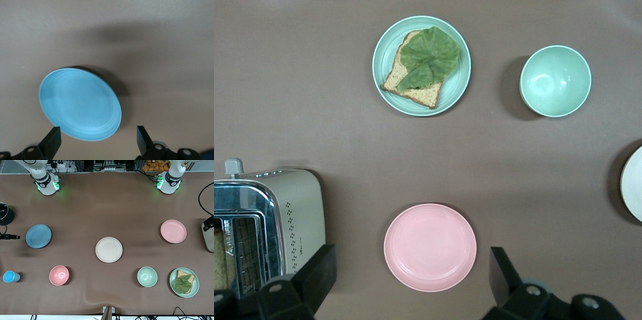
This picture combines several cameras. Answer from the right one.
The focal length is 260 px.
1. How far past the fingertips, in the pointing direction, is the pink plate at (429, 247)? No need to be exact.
In the pointing direction, the distance still to close between the jaws and the pink plate at (429, 247) is 0.39 m.
